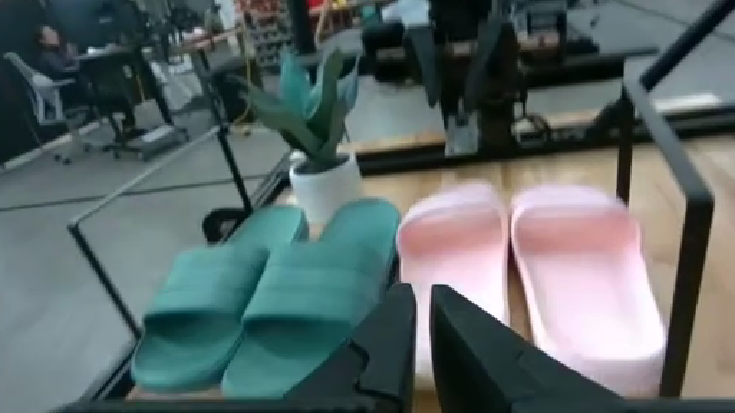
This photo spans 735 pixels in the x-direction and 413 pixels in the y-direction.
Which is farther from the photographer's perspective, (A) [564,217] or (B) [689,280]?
(A) [564,217]

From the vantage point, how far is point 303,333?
38.3 cm

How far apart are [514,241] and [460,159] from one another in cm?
37.5

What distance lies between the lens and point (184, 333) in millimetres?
433

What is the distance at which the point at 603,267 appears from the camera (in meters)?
0.379

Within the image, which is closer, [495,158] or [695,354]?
[695,354]

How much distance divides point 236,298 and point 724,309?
46.0 cm

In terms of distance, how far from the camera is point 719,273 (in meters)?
0.476

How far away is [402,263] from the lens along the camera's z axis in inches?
17.77

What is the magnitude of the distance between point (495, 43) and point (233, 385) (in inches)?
15.11

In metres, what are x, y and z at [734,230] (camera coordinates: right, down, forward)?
(0.437, 0.028, 0.537)

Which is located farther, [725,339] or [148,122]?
[148,122]

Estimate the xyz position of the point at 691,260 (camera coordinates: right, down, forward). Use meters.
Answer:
(0.163, 0.027, 0.227)

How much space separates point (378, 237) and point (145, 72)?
180.71 inches

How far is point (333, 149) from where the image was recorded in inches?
24.93

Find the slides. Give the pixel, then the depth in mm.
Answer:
[524,261], 414 mm

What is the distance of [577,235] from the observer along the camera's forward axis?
405mm

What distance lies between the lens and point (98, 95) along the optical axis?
4.356 meters
